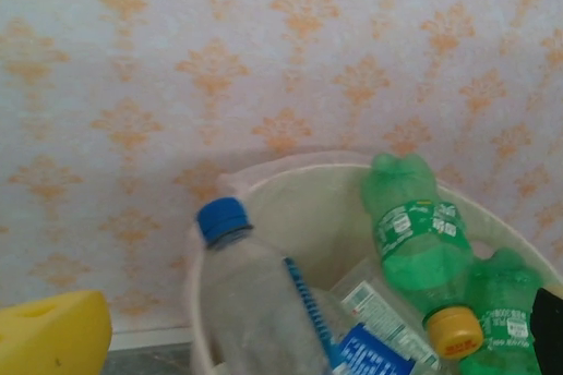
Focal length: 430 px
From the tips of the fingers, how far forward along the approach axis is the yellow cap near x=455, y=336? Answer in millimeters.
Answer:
About 103 mm.
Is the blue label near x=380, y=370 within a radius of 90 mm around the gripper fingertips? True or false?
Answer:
False.
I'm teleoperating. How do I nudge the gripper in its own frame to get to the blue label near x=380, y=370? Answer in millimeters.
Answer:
Right by 38 mm; down by 151 mm; forward by 101 mm.
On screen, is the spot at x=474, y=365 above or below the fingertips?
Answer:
Below.
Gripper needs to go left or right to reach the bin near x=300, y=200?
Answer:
Left.
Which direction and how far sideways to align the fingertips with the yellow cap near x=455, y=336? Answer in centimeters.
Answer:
Right by 7.9 cm.
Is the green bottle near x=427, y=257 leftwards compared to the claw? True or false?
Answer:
False.
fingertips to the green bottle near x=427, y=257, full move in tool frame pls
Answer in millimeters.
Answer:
Right by 71 mm; down by 108 mm; forward by 149 mm.
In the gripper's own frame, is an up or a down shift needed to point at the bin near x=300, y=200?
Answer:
Down.
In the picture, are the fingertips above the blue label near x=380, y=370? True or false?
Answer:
True.
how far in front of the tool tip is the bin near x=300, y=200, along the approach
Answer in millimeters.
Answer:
About 247 mm.
